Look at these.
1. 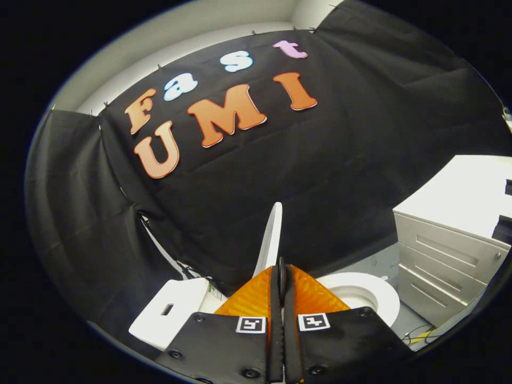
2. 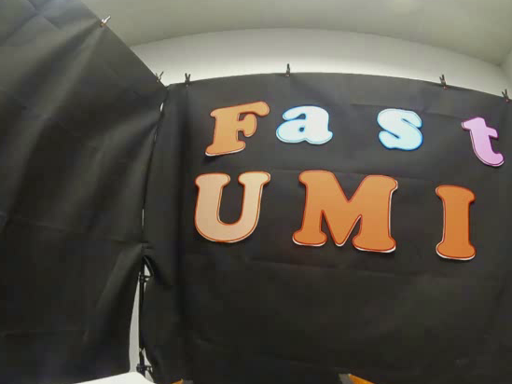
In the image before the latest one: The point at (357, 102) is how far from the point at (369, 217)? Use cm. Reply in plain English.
Measured point to point, the point at (369, 217) and the point at (357, 102) are 92.9 centimetres apart.

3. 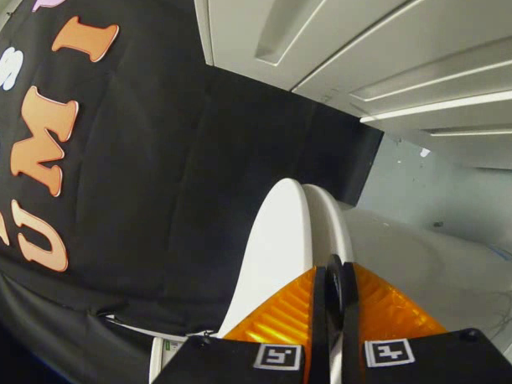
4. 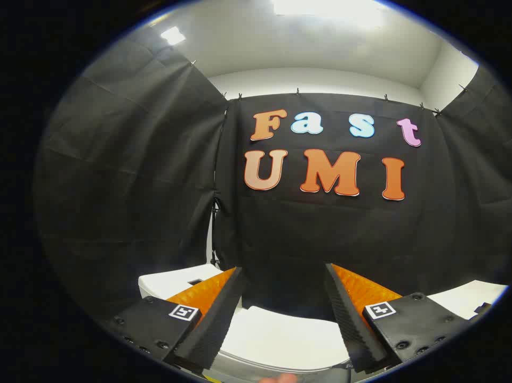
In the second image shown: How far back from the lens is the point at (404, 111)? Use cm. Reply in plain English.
The camera sees the point at (404, 111) at a depth of 124.0 centimetres.

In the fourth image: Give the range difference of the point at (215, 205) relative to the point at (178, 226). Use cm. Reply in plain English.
Compared with the point at (178, 226), the point at (215, 205) is farther from the lens by 31.7 centimetres.

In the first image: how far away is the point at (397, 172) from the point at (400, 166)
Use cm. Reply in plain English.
The distance from the point at (400, 166) to the point at (397, 172) is 5.8 centimetres.

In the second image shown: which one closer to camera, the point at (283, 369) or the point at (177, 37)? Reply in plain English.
Out of the point at (283, 369) and the point at (177, 37), closest to the camera is the point at (283, 369).

